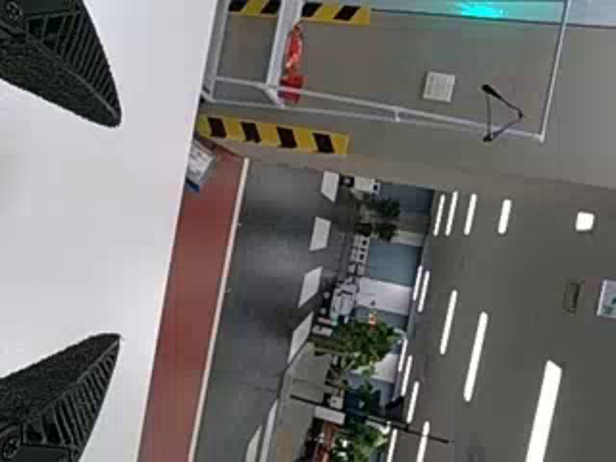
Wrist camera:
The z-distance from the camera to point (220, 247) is two hundred ninety-three centimetres.
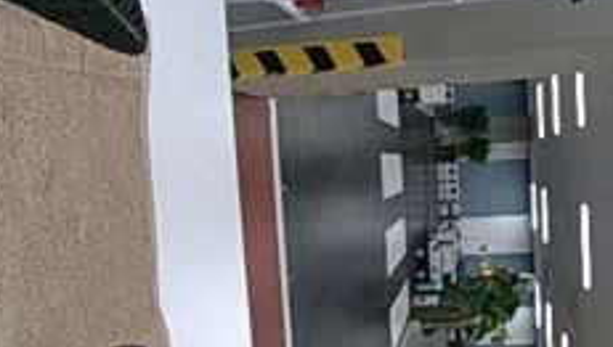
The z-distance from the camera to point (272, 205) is three hundred three centimetres.
